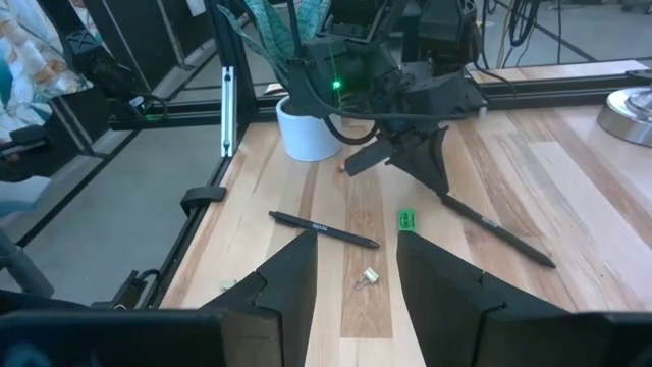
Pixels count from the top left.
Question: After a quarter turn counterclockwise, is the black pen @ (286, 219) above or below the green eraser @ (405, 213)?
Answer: Below.

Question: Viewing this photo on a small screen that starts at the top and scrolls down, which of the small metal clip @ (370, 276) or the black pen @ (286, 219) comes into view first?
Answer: The black pen.

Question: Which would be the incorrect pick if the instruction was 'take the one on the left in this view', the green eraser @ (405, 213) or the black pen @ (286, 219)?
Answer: The green eraser.

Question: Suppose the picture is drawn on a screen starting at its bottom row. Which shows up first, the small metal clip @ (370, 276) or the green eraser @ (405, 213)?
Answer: The small metal clip.

